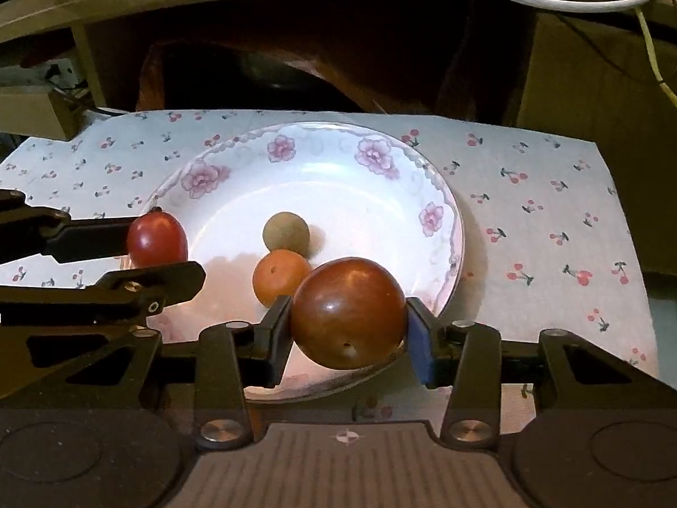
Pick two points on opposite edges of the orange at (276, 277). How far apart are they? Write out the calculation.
True size ~ 2.9 cm
Edges: (260, 300), (294, 253)
Size in pixels = sqrt((294 - 260)**2 + (300 - 253)**2) = 58 px
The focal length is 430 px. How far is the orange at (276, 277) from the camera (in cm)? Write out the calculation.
Depth = focal length * true size / size in pixels = 430 * 2.9 / 58 = 21.5 cm
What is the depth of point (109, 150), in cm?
33.7
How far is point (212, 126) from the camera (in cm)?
34.4
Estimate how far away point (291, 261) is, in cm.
20.2
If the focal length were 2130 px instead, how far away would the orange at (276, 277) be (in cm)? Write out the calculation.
Depth = focal length * true size / size in pixels = 2130 * 2.9 / 58 = 106.5 cm
